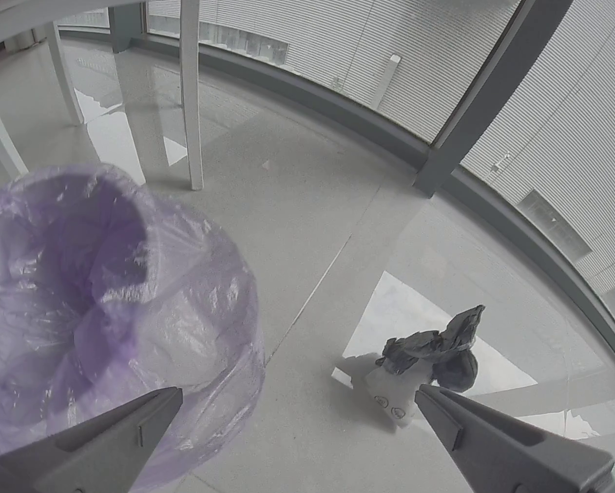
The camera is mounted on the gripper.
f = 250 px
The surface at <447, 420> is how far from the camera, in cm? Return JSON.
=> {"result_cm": 6.6}
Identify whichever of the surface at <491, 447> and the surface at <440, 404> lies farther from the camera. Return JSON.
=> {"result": "surface at <440, 404>"}
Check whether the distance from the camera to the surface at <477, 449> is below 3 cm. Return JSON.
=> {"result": false}
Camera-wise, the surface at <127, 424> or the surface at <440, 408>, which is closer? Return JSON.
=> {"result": "surface at <127, 424>"}
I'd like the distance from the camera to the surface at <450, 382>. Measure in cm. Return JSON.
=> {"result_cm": 27.6}
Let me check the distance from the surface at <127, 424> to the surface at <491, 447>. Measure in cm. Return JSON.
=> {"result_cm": 10.2}
